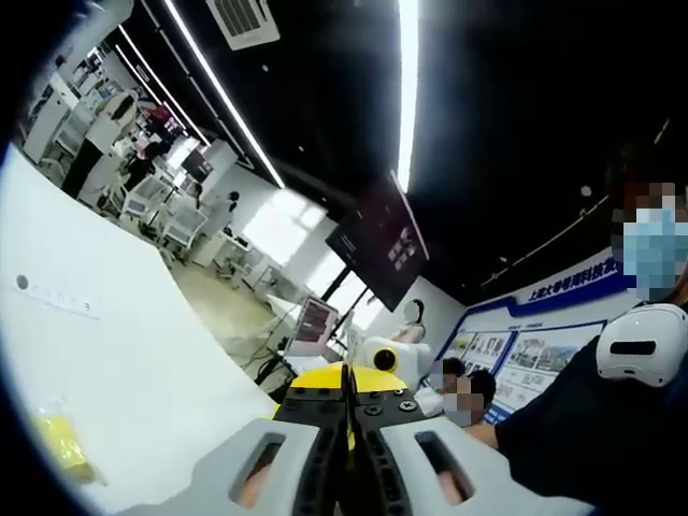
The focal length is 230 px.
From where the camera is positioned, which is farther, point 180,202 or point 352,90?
point 180,202

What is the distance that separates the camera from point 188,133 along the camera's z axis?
4791mm

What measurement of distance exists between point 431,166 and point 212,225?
3.193 m

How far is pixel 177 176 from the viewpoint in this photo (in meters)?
2.572

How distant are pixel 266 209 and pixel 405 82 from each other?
4.994 m

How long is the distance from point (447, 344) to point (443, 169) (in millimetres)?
3253

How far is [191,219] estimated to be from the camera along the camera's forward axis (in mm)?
2438

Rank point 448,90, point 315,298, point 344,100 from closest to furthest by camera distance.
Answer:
point 315,298 < point 448,90 < point 344,100

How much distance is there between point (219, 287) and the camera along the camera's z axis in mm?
3518

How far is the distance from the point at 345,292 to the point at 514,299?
10.908 feet

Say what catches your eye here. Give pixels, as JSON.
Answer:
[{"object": "white worktop", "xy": [140, 355]}, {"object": "faint pale label", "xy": [61, 301]}]

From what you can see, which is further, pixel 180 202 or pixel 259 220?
pixel 259 220

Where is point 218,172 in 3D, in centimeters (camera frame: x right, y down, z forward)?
(-372.4, -245.2, 544.8)

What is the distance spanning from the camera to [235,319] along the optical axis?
114.01 inches

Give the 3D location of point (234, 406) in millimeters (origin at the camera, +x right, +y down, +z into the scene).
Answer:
(-285, 372, 429)

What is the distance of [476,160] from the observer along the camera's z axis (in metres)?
1.844

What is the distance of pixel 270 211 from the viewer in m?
5.494

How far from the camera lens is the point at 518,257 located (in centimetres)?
240.9
